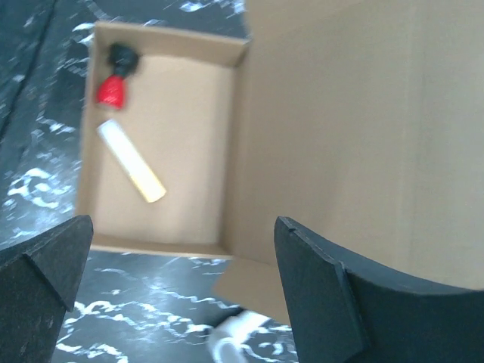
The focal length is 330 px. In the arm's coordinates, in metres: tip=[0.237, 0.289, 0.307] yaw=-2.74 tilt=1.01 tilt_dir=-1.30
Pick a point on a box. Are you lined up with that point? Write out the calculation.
Box: at (334, 125)
Spot straight below the gripper: (145, 225)
Gap right in the picture ≈ 0.153 m
Gap up in the picture ≈ 0.086 m
Picture right, in the arm's axes = (cos(yaw), sin(yaw)) = (cos(-2.74), sin(-2.74)) = (-0.920, -0.391)
Picture up, in the arm's axes = (-sin(yaw), cos(yaw)) = (0.391, -0.920)
Move = gap right * picture right + gap up * picture up = 0.153 * (-0.920, -0.391) + 0.086 * (0.391, -0.920) = (-0.107, -0.139) m
Target = tip + move = (0.237, 0.289) + (-0.107, -0.139) = (0.130, 0.150) m
Length of the move = sqrt((-0.107)^2 + (-0.139)^2) = 0.175 m
Lined up (within 0.02 m)? 0.175 >= 0.02, so no
